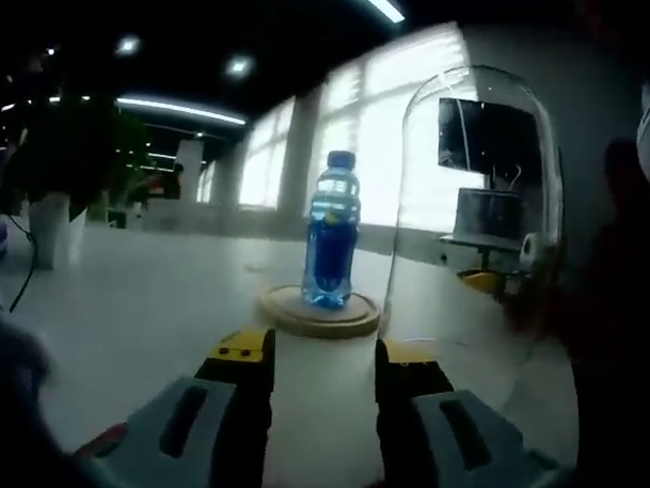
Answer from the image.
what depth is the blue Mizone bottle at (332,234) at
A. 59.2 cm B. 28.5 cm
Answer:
B
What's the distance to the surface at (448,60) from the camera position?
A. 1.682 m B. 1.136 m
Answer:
B
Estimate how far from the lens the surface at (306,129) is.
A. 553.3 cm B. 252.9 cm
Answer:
B
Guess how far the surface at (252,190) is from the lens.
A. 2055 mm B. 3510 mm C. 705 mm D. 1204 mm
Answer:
B
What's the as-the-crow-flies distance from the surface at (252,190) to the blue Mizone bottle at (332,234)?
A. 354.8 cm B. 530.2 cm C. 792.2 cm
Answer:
A
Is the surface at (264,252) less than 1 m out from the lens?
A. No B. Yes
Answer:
B
